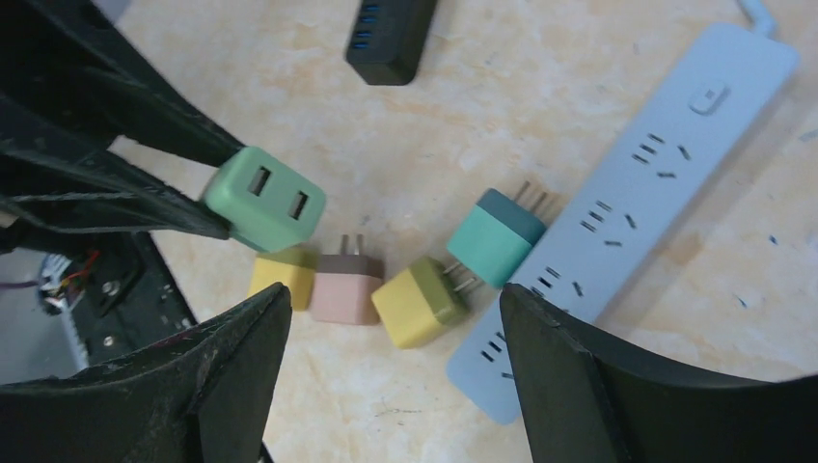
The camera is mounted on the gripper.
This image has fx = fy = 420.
Q: If a sheet were pulled sideways across the picture so it covered the pale power strip before the teal plug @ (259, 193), which side would it come from, right or left?
A: right
Q: Does a band rising from the image's bottom edge touch the pale power strip before it touches the teal plug?
A: no
Q: Using column numbers that increase to the right, is the column of the teal plug the bigger number compared with the pale power strip?
A: no
